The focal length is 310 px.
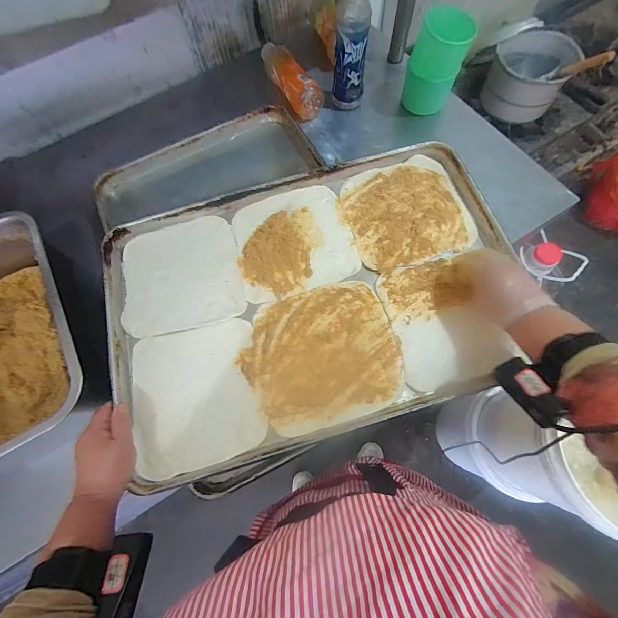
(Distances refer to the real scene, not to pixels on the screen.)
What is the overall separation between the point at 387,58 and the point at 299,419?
86.3cm

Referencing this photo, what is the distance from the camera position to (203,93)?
74.1 cm

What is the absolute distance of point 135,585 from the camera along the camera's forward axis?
0.302 meters

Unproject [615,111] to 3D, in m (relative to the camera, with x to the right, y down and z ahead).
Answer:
(1.295, -0.834, 1.303)

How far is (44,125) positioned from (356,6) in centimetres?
73.3

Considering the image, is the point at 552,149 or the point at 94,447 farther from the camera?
the point at 552,149

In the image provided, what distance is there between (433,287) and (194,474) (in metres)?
0.415

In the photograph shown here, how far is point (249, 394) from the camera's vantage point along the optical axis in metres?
0.427

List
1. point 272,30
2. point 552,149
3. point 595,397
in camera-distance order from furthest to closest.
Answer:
point 552,149
point 272,30
point 595,397

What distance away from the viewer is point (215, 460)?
40.4 cm

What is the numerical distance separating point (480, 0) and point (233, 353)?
1572 millimetres

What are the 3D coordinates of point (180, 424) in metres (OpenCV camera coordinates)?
(-0.176, 0.158, 0.423)

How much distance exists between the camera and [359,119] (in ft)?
2.310

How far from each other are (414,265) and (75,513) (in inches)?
20.66

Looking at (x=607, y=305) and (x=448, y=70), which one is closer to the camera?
(x=448, y=70)

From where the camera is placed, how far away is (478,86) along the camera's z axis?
1.232 meters

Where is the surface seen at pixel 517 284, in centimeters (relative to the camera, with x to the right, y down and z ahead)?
(24.9, -2.9, 36.8)

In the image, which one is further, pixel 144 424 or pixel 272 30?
pixel 272 30

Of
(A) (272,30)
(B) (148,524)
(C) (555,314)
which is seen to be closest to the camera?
(C) (555,314)

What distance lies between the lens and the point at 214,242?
0.506 m

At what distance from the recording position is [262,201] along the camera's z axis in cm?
52.8

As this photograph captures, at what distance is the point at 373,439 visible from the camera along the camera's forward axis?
115.1 cm

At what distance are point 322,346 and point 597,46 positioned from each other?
1.920 meters
